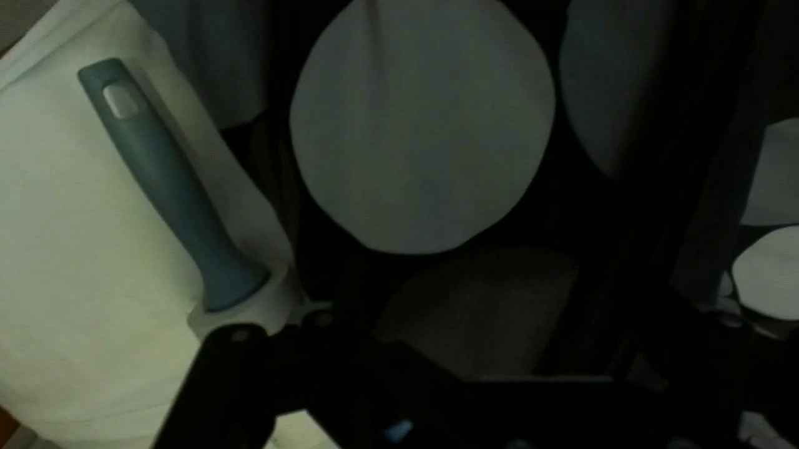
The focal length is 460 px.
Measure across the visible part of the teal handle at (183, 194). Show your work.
Physical span ≈ 13.5 cm
Edges: (108, 59), (242, 300)
Span in the image = √((242 - 108)² + (300 - 59)²) = 276 px
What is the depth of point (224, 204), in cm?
26.0
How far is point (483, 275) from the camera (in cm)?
21.5
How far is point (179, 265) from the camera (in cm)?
27.5
